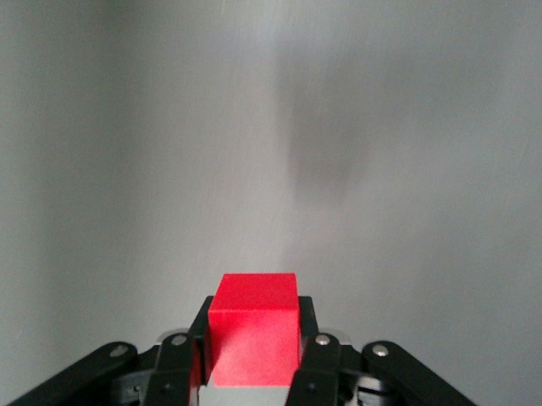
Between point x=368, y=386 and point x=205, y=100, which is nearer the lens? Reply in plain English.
Point x=368, y=386 sits closer.

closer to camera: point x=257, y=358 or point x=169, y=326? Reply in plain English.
Point x=257, y=358 is closest.

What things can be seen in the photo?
A red block, a black gripper with metal screws, and a plain grey surface are in view.

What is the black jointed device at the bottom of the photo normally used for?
It is normally used for gripping and holding objects so they can be picked up and moved.

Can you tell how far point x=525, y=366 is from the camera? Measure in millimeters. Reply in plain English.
Maybe 251 mm.

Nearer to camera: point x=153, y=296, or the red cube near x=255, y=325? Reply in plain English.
Closer: the red cube near x=255, y=325

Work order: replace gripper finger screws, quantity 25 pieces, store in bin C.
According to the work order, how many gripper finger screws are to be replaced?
25 pieces

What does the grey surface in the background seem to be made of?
It seems to be made of brushed metal, perhaps stainless steel.

